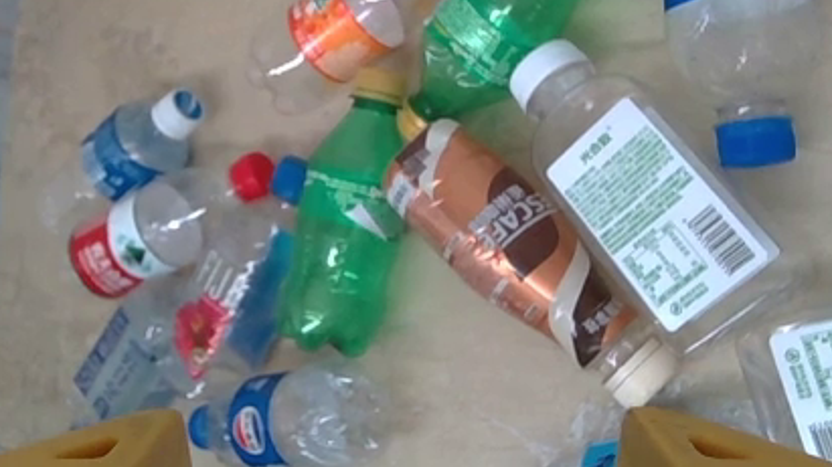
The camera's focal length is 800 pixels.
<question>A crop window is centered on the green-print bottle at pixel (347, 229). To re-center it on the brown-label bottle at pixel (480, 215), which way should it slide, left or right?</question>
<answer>right</answer>
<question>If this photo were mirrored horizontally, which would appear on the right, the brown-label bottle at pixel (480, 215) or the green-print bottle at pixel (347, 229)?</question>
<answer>the green-print bottle</answer>
